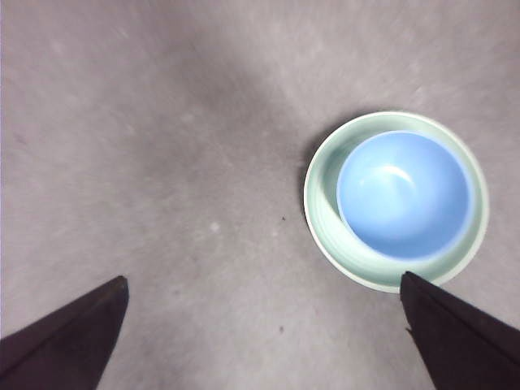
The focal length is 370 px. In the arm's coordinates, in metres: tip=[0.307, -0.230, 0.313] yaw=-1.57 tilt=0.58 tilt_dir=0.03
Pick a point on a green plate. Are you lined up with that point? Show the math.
Green plate: at (374, 270)
Spot straight below the gripper: (273, 280)
Gap right in the picture ~ 0.108 m
Gap up in the picture ~ 0.011 m
Picture right, in the arm's axes = (cos(yaw), sin(yaw)) = (cos(-1.57), sin(-1.57)) = (0.001, -1.000)
Picture up, in the arm's axes = (-sin(yaw), cos(yaw)) = (1.000, 0.001)
Move = gap right * picture right + gap up * picture up = 0.108 * (0.001, -1.000) + 0.011 * (1.000, 0.001) = (0.011, -0.108) m
Target = tip + move = (0.307, -0.230) + (0.011, -0.108) = (0.318, -0.338) m
Distance to move = sqrt(0.011**2 + (-0.108)**2) = 0.109 m
Lined up (within 0.02 m)? 0.109 >= 0.02, so no
